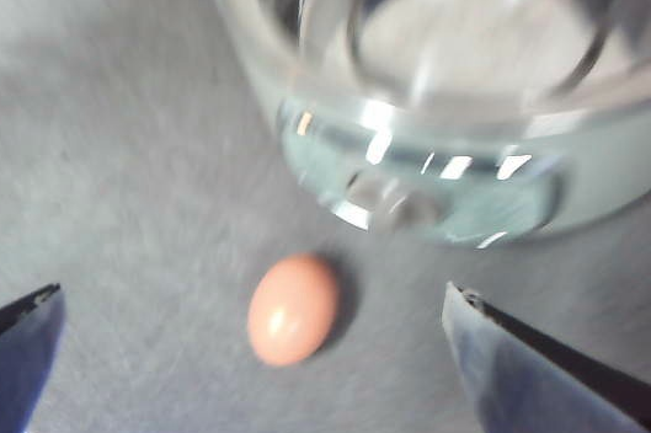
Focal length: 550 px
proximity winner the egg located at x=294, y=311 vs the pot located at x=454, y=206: the pot
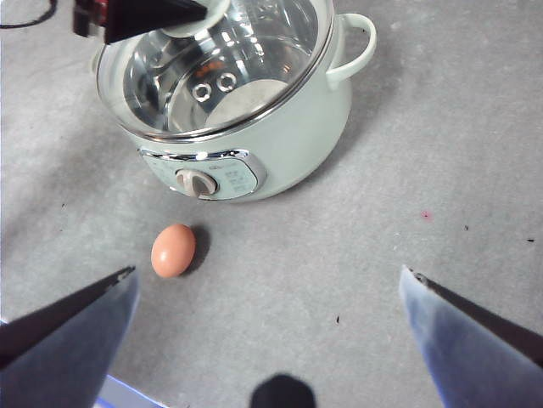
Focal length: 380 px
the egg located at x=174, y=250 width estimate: 43 mm
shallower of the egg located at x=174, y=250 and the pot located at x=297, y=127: the pot
